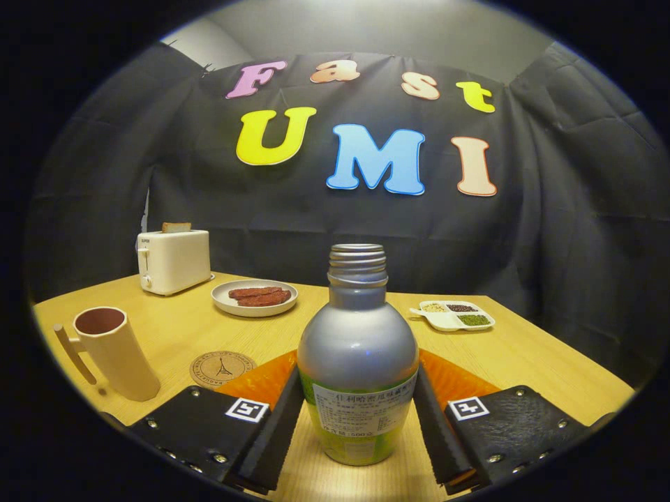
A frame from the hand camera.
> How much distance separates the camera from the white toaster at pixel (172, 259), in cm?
43.6
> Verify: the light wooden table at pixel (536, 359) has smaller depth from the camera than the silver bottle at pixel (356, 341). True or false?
False.
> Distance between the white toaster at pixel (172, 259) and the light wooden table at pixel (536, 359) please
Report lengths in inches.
29.4
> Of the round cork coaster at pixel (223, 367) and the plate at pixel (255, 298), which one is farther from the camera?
plate
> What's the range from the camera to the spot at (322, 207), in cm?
72.7
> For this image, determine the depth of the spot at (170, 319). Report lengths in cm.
31.3
